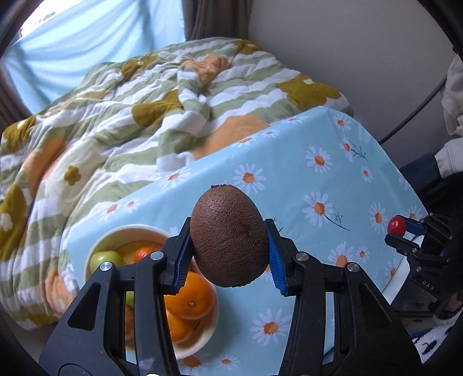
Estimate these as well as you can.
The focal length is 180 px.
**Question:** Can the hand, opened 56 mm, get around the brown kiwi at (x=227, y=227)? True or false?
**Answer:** true

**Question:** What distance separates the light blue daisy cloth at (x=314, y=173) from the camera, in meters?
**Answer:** roughly 0.303 m

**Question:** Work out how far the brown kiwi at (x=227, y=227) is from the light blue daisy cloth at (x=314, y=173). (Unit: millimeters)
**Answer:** roughly 264 mm

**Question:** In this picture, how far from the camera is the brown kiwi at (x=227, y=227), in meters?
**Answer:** roughly 0.092 m

